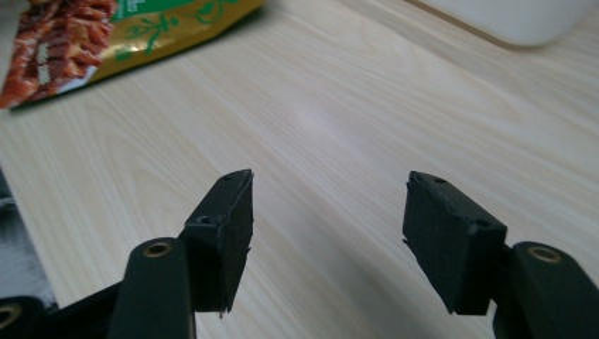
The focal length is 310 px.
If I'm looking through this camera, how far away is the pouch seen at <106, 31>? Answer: 0.253 m, roughly.
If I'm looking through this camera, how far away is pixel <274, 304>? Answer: 0.141 m, roughly.
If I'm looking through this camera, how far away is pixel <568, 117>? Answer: 0.159 m, roughly.
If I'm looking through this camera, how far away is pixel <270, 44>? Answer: 0.227 m, roughly.
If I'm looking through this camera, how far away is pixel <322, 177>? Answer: 0.168 m, roughly.
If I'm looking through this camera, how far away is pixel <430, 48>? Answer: 0.198 m, roughly.
